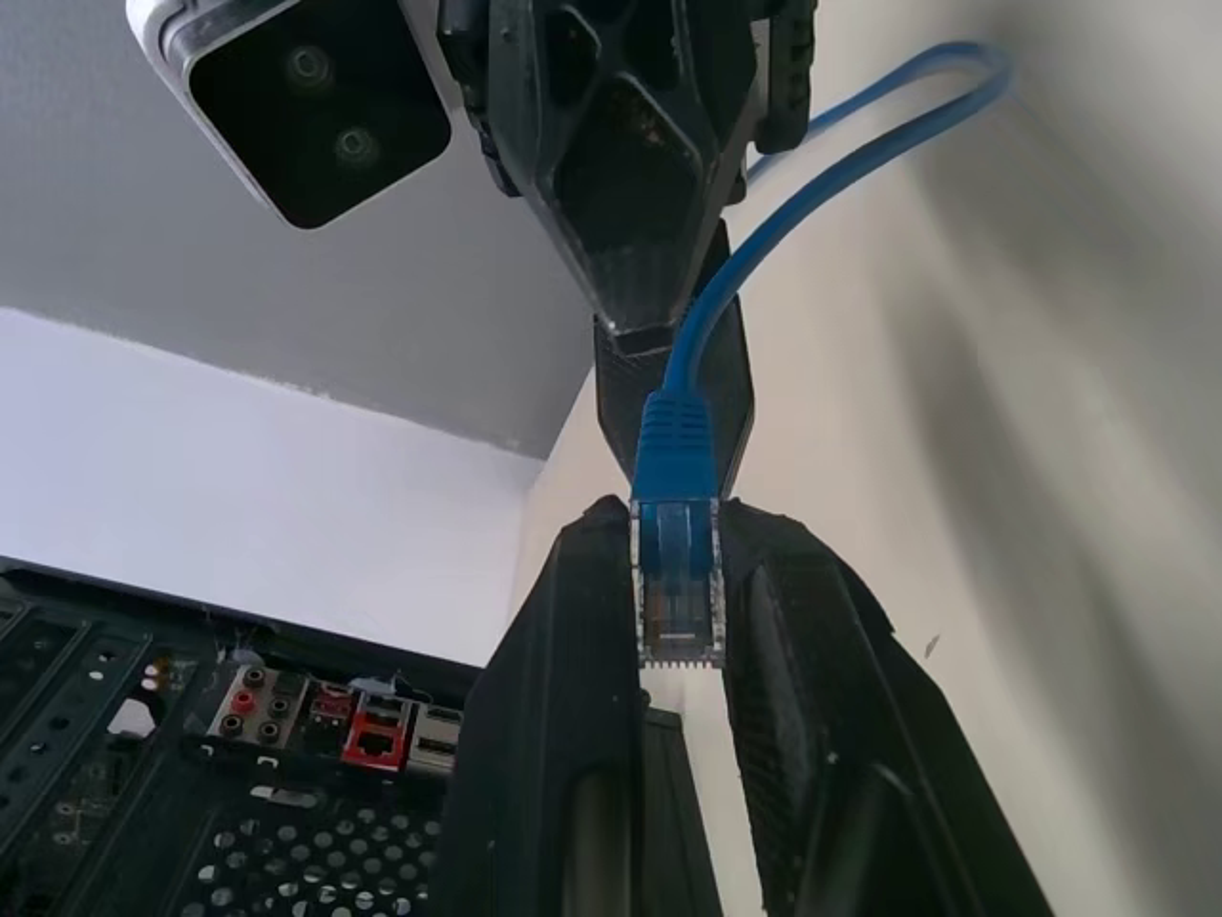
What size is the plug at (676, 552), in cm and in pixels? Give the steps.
True size ≈ 3.6 cm
Edges: (667, 391), (683, 664)
Size in the image = √((683 - 667)² + (664 - 391)²) = 273 px
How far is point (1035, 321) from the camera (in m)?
0.182
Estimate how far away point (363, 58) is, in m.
0.138
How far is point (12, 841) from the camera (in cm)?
20.4
